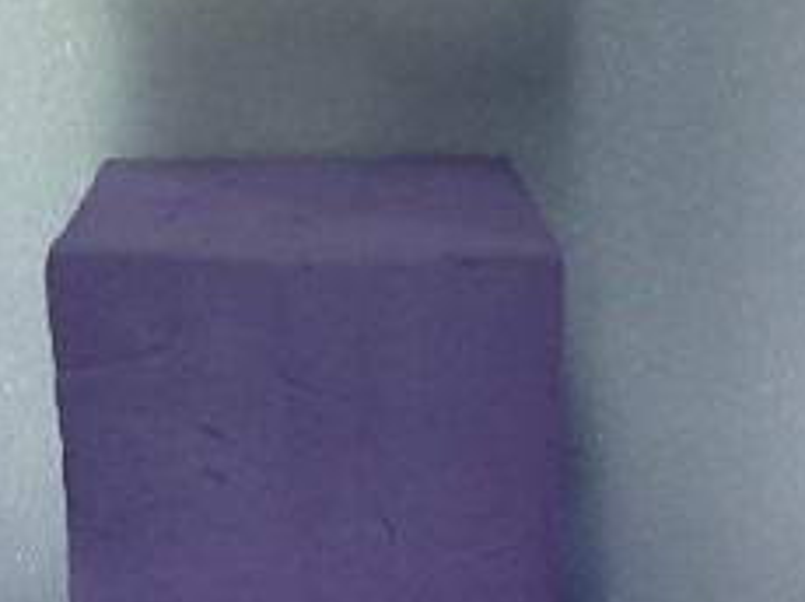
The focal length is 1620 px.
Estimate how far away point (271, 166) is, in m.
0.231
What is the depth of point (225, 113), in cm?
23.5
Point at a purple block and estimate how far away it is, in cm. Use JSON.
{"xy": [313, 460], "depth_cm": 18.2}
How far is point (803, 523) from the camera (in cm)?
24.2
